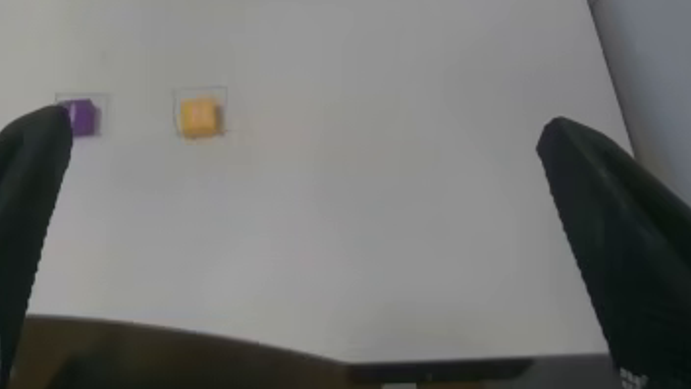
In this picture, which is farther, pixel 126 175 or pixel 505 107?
pixel 505 107

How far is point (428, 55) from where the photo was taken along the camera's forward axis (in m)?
0.588

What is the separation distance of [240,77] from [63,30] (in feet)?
0.607

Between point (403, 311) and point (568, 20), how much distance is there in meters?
0.314

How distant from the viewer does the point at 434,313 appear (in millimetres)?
502

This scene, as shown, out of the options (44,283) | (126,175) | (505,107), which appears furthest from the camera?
(505,107)

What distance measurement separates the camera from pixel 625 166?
0.112 metres

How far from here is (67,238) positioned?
1.655ft

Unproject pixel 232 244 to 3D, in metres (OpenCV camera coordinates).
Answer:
(-0.093, 0.040, 0.512)

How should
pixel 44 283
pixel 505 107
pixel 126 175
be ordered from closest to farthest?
pixel 44 283, pixel 126 175, pixel 505 107

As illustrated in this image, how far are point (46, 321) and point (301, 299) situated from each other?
8.15 inches

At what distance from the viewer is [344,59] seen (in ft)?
1.913

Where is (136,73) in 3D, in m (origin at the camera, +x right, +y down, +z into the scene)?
(-0.195, -0.112, 0.567)

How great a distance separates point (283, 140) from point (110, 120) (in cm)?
15.7

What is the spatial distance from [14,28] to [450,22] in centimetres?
42.0

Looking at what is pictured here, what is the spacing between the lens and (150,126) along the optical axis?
0.547m

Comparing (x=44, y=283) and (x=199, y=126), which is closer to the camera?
(x=44, y=283)

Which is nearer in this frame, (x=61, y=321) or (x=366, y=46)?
(x=61, y=321)

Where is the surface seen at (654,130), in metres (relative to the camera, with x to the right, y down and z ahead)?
(0.255, -0.055, 0.571)

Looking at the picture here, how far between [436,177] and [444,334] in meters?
0.127

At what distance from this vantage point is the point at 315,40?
0.589m

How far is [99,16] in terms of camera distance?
0.589 m

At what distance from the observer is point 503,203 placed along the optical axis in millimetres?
539
